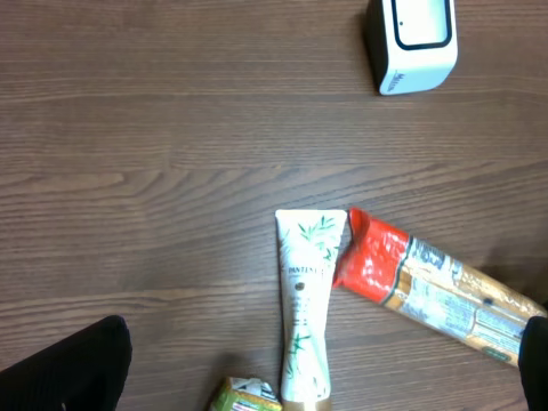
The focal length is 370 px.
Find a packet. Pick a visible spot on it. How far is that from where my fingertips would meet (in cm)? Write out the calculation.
Where the fingertips would meet: at (316, 337), depth ≈ 9.5 cm
Packet: at (394, 268), depth ≈ 38.9 cm
Forward = object depth - fingertip depth = 38.9 - 9.5 = 29.4 cm
Right of the fingertips ≈ 7.9 cm
Down from the fingertips ≈ 3.2 cm
Distance = √(forward² + right² + down²) = √(29.4² + 7.9² + 3.2²) = 30.6 cm
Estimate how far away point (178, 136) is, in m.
0.40
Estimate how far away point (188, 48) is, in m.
0.42
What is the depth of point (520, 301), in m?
0.41
